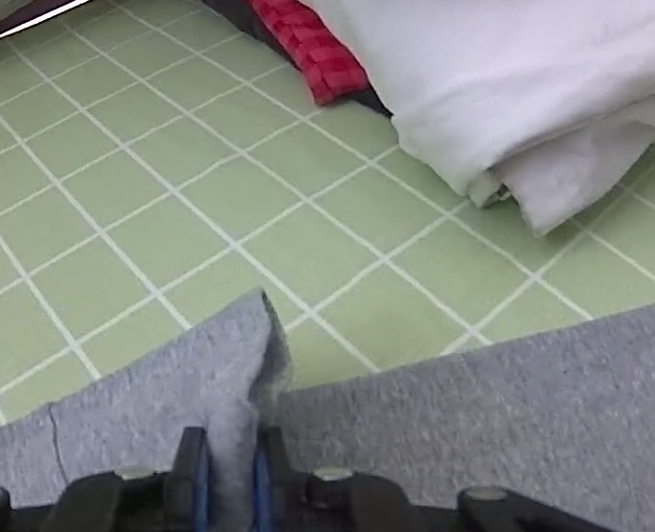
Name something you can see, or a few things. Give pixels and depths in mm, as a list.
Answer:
- grey hoodie [557, 426]: 223 mm

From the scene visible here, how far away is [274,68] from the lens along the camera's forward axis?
0.379m

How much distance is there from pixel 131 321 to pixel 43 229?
0.238 feet

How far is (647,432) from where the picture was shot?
21.8cm

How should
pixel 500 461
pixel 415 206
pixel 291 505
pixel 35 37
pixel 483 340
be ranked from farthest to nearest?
pixel 35 37 → pixel 415 206 → pixel 483 340 → pixel 500 461 → pixel 291 505

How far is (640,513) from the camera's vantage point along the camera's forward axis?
0.199 m

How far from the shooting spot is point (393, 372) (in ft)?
0.781

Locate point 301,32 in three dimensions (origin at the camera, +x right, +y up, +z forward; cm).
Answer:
(-1.1, 11.8, 34.5)

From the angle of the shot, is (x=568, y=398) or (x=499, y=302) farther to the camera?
(x=499, y=302)

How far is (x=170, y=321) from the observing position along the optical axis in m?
0.261

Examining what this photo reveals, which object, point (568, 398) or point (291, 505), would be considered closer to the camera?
point (291, 505)

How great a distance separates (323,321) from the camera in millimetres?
259

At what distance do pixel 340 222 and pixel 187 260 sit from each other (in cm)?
6.5

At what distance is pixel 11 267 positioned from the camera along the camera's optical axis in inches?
11.08

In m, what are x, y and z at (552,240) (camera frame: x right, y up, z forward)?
(0.094, 0.010, 0.283)

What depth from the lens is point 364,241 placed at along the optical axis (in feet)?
0.936

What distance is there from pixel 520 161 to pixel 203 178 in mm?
141

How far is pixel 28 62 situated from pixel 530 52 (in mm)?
307
